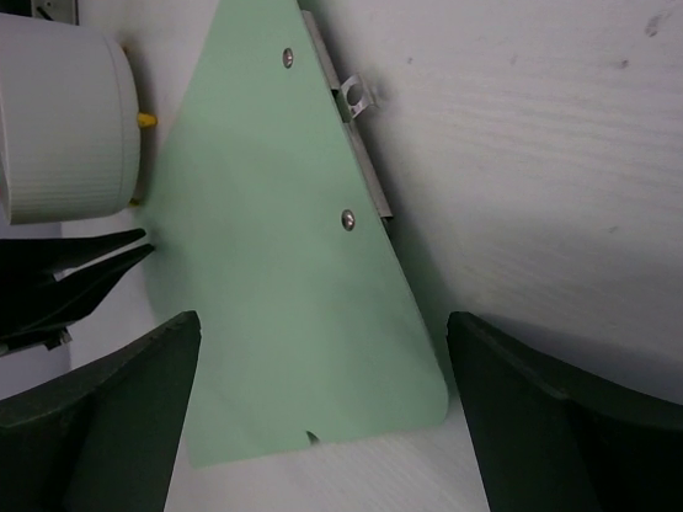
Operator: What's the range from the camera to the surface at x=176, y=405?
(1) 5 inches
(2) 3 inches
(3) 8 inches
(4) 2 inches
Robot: (1) 5 inches
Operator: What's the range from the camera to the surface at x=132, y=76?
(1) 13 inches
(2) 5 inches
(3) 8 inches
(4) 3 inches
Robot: (1) 13 inches
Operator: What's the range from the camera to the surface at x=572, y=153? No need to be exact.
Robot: 5 inches
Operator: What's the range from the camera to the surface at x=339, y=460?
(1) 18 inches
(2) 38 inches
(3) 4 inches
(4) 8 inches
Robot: (4) 8 inches
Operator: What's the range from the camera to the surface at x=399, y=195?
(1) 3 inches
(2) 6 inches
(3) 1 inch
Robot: (2) 6 inches
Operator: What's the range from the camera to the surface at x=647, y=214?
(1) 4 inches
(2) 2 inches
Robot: (1) 4 inches
